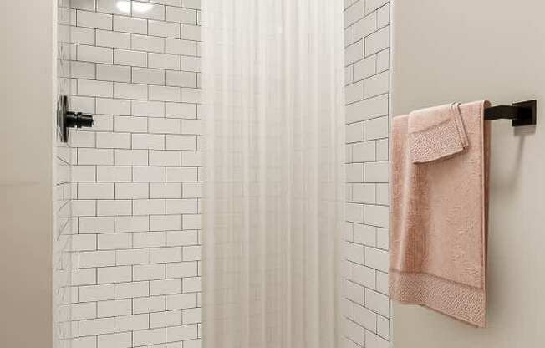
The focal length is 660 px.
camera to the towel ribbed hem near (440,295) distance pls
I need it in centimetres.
The depth is 185.2 cm.
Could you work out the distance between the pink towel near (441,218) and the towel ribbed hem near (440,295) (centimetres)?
My estimate is 21.5 cm.
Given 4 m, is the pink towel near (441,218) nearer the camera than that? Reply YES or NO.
YES
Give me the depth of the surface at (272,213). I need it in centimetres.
Estimated at 192.7 cm.
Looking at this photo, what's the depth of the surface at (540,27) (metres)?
Around 1.677 m.
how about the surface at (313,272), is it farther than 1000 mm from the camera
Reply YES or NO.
YES
